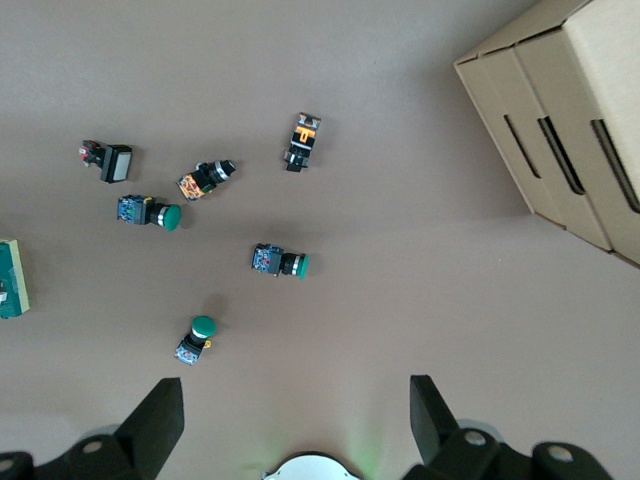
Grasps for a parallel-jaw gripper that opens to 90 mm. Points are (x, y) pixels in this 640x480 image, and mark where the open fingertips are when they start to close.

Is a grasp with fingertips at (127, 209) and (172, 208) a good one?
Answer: No

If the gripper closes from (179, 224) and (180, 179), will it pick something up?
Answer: No

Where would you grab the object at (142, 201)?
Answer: [[151, 228], [154, 190]]

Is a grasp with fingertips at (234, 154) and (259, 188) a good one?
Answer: No

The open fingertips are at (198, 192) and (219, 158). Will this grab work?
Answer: No

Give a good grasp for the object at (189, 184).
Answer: [[195, 158], [222, 192]]

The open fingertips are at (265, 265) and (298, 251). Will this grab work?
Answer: No

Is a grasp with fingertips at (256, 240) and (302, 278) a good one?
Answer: Yes

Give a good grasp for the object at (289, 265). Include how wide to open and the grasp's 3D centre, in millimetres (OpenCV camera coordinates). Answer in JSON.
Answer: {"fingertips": [[256, 276], [297, 239]], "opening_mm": 88, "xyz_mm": [-68, 25, 580]}

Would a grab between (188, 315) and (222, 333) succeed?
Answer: Yes

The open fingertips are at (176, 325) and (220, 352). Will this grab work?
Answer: Yes

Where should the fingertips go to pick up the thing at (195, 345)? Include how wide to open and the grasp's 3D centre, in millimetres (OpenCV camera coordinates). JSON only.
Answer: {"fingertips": [[183, 328], [216, 346]], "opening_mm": 61, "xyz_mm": [-199, 155, 626]}

